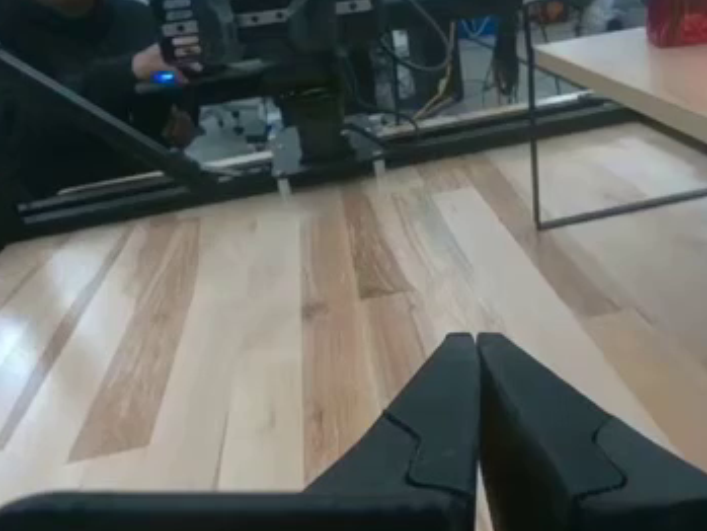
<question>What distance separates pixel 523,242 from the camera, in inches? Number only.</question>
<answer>20.3</answer>
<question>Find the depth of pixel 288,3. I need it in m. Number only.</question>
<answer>0.536</answer>
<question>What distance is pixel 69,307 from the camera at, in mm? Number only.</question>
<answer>567</answer>
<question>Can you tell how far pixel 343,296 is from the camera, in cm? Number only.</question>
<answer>49.5</answer>
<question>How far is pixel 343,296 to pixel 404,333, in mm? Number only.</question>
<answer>77</answer>
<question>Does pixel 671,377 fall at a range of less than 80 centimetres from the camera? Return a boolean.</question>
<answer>True</answer>
